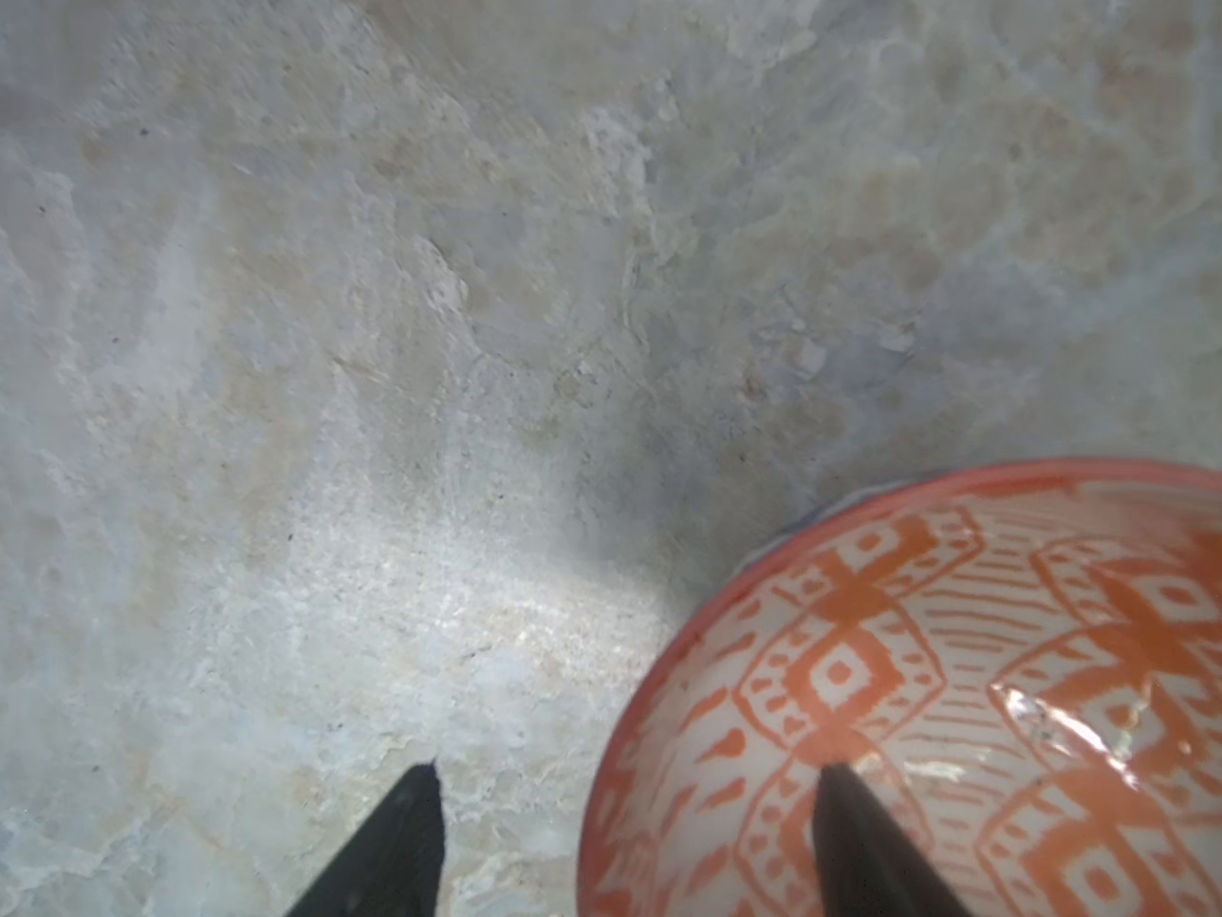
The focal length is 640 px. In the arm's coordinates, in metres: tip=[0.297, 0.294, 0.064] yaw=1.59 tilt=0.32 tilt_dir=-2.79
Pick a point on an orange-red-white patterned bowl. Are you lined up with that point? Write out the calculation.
Orange-red-white patterned bowl: pixel (1192, 732)
Spot straight below the gripper: (620, 803)
Gap right in the image ~ 0.093 m
Gap up in the image ~ 0.002 m
Image right, in the arm's axes = (cos(yaw), sin(yaw)) = (cos(1.59), sin(1.59)) = (-0.019, 1.000)
Image up, in the arm's axes = (-sin(yaw), cos(yaw)) = (-1.000, -0.019)
Move = gap right * image right + gap up * image up = 0.093 * (-0.019, 1.000) + 0.002 * (-1.000, -0.019) = (-0.004, 0.093) m
Goal = tip + move = (0.297, 0.294) + (-0.004, 0.093) = (0.293, 0.387) m
Length of the move = sqrt((-0.004)**2 + 0.093**2) = 0.093 m
Lined up (within 0.02 m)? 0.093 >= 0.02, so no
